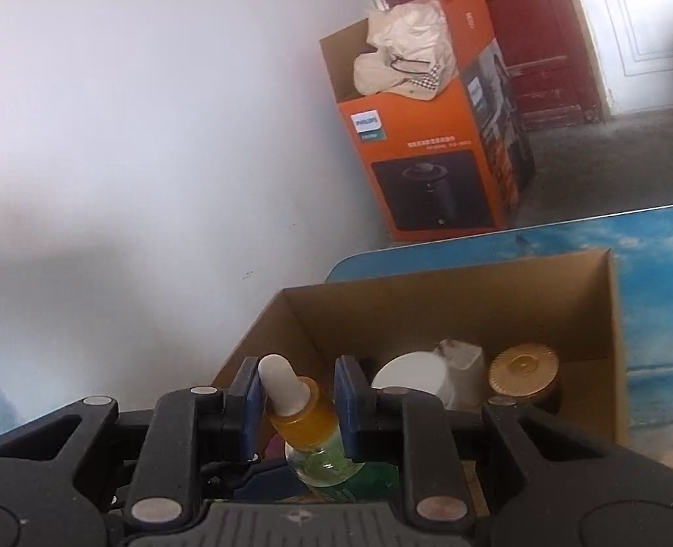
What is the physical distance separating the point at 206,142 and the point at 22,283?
551 millimetres

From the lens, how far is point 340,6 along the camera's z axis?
160.2cm

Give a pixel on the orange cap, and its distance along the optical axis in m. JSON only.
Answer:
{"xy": [304, 418], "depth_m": 0.130}

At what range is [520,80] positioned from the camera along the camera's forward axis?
176.6 centimetres

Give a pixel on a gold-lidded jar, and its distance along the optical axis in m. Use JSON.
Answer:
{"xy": [523, 373], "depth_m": 0.342}

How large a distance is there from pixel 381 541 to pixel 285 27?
152.0 centimetres

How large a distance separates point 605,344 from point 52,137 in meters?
0.922

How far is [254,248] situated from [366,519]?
3.885ft

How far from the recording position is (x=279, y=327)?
1.468ft

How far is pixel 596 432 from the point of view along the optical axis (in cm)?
31.3

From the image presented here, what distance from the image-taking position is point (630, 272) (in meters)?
0.427

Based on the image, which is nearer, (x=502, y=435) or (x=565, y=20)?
(x=502, y=435)

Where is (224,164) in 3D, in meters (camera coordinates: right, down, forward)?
(-0.269, -0.263, 1.143)

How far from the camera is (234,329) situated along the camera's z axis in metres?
1.149

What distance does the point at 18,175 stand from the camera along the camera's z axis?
72.9 cm

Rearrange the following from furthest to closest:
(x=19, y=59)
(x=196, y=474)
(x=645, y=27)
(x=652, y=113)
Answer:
(x=652, y=113), (x=645, y=27), (x=19, y=59), (x=196, y=474)

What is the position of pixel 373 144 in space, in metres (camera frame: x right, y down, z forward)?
(0.113, -0.384, 1.427)

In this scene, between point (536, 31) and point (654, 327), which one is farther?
point (536, 31)

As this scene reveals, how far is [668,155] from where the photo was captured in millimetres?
1327
